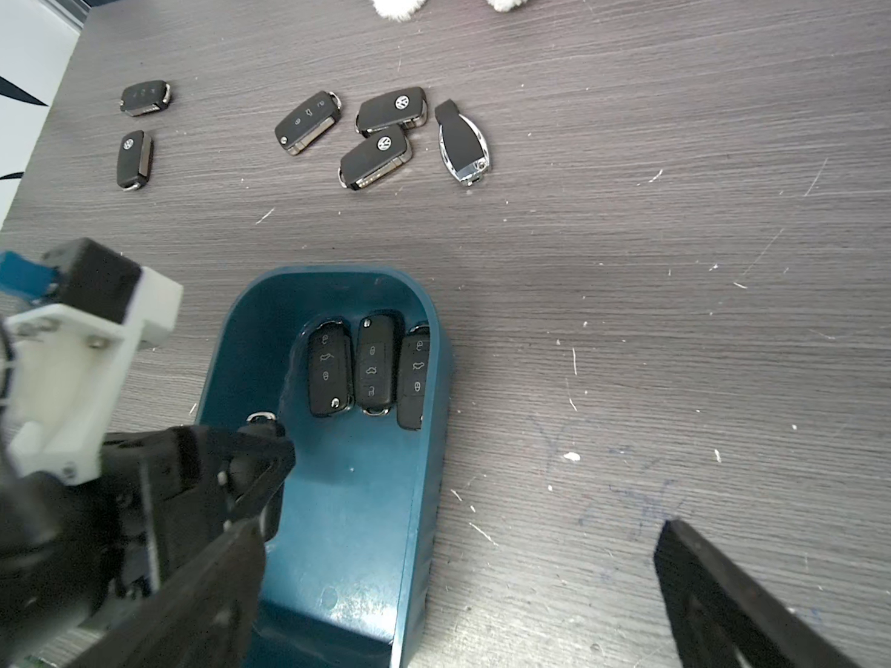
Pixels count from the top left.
Is the black car key at [314, 116] horizontally offset to the right of the gripper?
[A] No
[B] Yes
A

Relative to the black car key at [314, 116], tell me if the chrome-edged car key at [463, 142] is right or left in the image.
[A] left
[B] right
B

With respect to the image's vertical axis, is the black car key at [314, 116] displaced down or up from the teal storage box at [350, 550]?
[A] up
[B] down
A

The teal storage box at [350, 550]: move left or right to align with the gripper?
[A] left
[B] right
B

Moving the gripper 80 centimetres ahead, are its fingertips carried past the black car key at [314, 116]?
[A] No
[B] Yes
B

So the gripper's too close to the chrome-edged car key at [463, 142] — which way should it move in the image, up or down?
[A] down
[B] up
A

